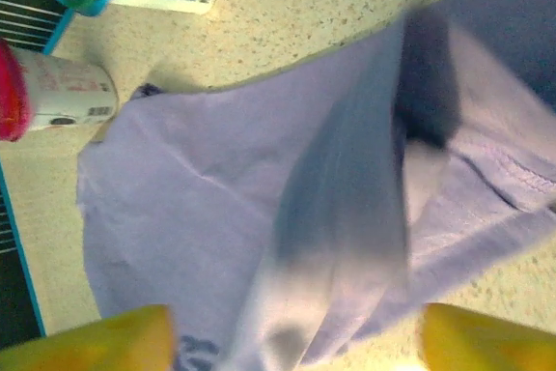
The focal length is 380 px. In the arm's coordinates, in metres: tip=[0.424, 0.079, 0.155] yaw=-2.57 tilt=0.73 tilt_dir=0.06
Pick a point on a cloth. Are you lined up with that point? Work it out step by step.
Cloth: at (244, 207)
Going straight down, the gripper lands at: (456, 220)
Error right in the image ≈ -0.163 m
Error up in the image ≈ -0.012 m, after correcting for the viewing angle (in raw pixels, the point is above the landing spot)
Image right, in the arm's axes = (cos(yaw), sin(yaw)) = (cos(-2.57), sin(-2.57)) = (-0.841, -0.541)
Image up, in the arm's axes = (-sin(yaw), cos(yaw)) = (0.541, -0.841)
Move = error right × image right + error up × image up = -0.163 × (-0.841, -0.541) + (-0.012) × (0.541, -0.841) = (0.131, 0.098) m
Target = tip + move = (0.424, 0.079) + (0.131, 0.098) = (0.555, 0.177) m
Length of the move = √(0.131² + 0.098²) = 0.164 m
Lined up (within 0.02 m)? 0.164 ≥ 0.02, so no
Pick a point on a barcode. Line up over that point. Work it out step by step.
Barcode: at (100, 110)
Going straight down, the gripper lands at: (456, 220)
Error right in the image ≈ -0.352 m
Error up in the image ≈ 0.073 m
Image right, in the arm's axes = (cos(yaw), sin(yaw)) = (cos(-2.57), sin(-2.57)) = (-0.841, -0.541)
Image up, in the arm's axes = (-sin(yaw), cos(yaw)) = (0.541, -0.841)
Move = error right × image right + error up × image up = -0.352 × (-0.841, -0.541) + 0.073 × (0.541, -0.841) = (0.336, 0.129) m
Target = tip + move = (0.424, 0.079) + (0.336, 0.129) = (0.760, 0.208) m
Length of the move = √(0.336² + 0.129²) = 0.360 m
Lined up before the move (within 0.02 m)? 0.360 ≥ 0.02, so no
